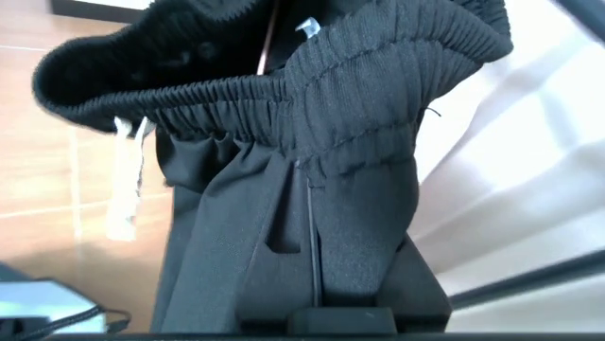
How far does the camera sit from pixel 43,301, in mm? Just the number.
723
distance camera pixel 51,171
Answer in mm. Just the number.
1132
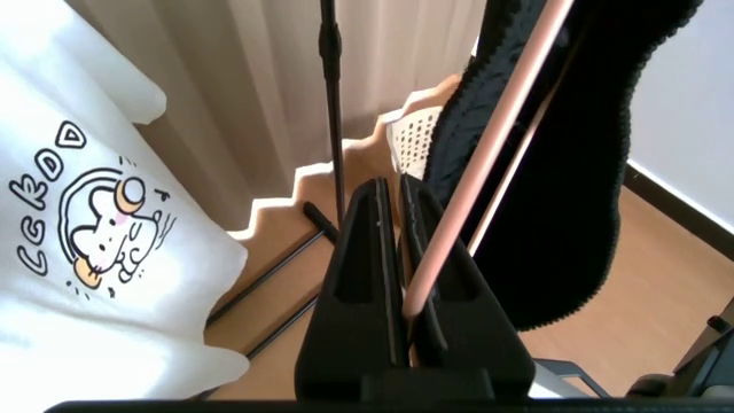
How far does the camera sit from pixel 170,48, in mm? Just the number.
659
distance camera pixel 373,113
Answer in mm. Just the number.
1311
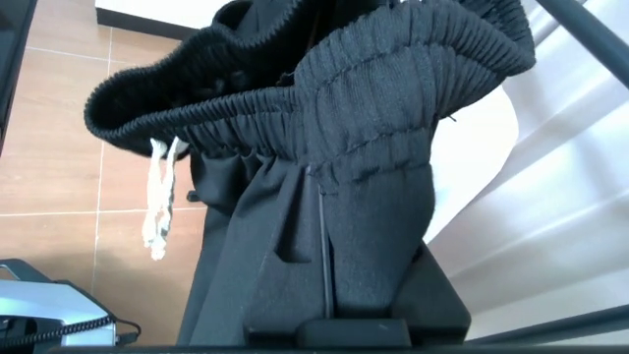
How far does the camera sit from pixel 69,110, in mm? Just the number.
1293
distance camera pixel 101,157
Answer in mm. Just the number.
1258
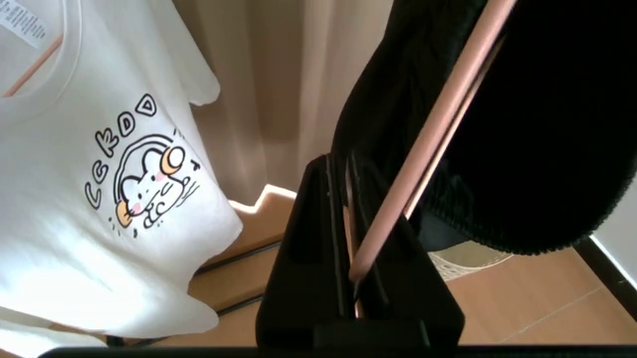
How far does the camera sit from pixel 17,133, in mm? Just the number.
304
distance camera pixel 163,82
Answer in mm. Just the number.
449
